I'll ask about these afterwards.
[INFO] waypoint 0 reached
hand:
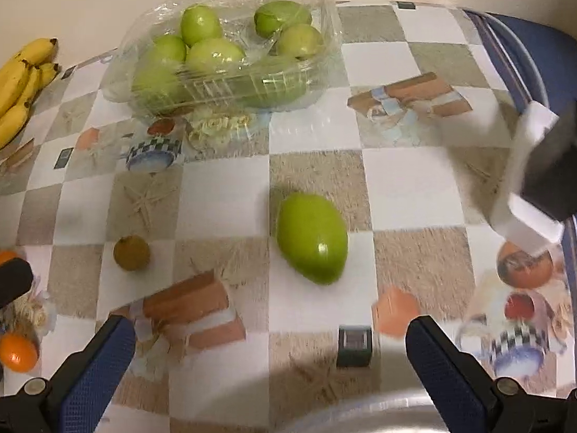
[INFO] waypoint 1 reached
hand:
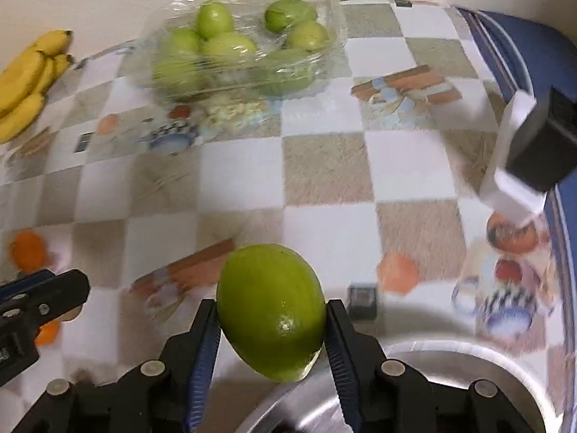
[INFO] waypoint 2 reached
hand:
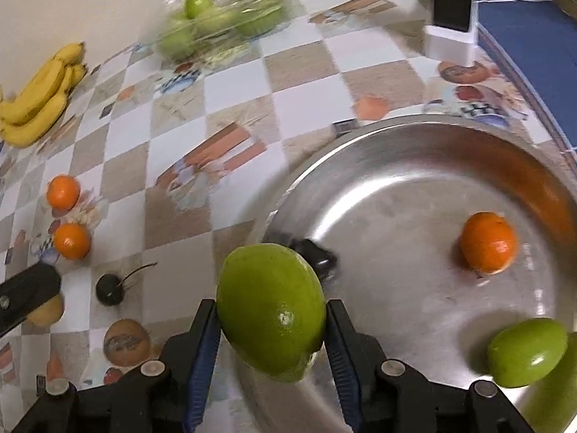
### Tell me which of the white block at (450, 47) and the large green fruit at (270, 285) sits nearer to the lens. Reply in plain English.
The large green fruit is the nearer one.

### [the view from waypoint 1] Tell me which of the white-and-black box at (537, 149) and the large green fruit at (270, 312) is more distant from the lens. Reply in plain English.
The white-and-black box is farther.

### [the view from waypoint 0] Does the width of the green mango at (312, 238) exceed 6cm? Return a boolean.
false

